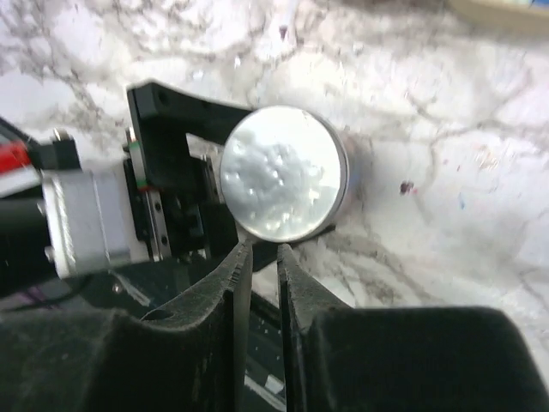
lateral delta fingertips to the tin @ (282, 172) The horizontal offset in the image from the tool tip to the tin @ (282, 172) is 0.4 inches right.
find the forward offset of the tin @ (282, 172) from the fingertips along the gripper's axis Only counting the approach direction, the tin @ (282, 172) is forward of the fingertip plane by 2.6 inches.
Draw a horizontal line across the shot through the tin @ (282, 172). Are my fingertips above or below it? In the shot, the fingertips are below the tin @ (282, 172).
